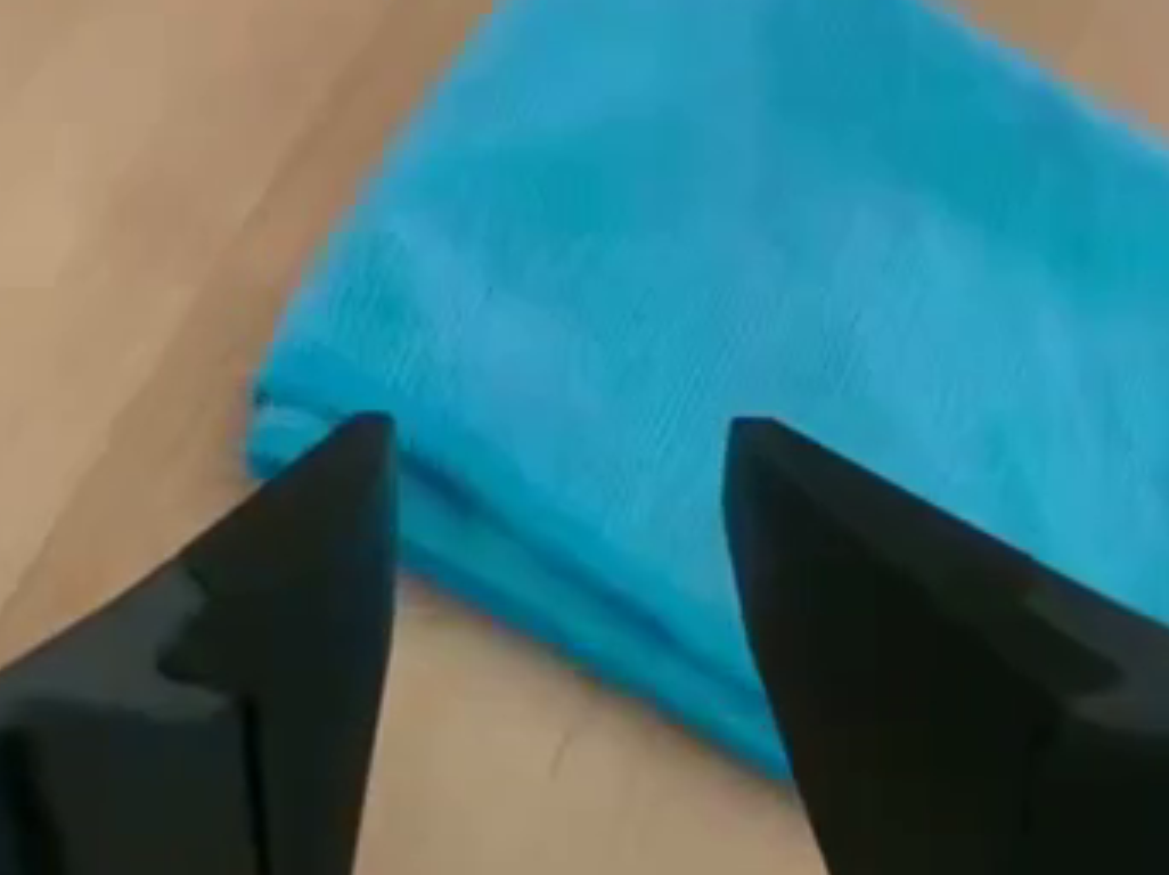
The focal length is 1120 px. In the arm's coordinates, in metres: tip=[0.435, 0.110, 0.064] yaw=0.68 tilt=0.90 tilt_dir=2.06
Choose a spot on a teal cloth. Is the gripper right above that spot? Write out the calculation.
Teal cloth: at (746, 199)
Going straight down, the gripper lands at: (398, 651)
Offset right in the image ~ 0.056 m
Offset up in the image ~ 0.078 m
Image right, in the arm's axes = (cos(yaw), sin(yaw)) = (cos(0.68), sin(0.68)) = (0.778, 0.629)
Image up, in the arm's axes = (-sin(yaw), cos(yaw)) = (-0.629, 0.778)
Move = offset right * image right + offset up * image up = 0.056 * (0.778, 0.629) + 0.078 * (-0.629, 0.778) = (-0.005, 0.096) m
Goal = tip + move = (0.435, 0.110) + (-0.005, 0.096) = (0.430, 0.206) m
Length of the move = sqrt((-0.005)**2 + 0.096**2) = 0.096 m
Lined up (within 0.02 m)? 0.096 >= 0.02, so no
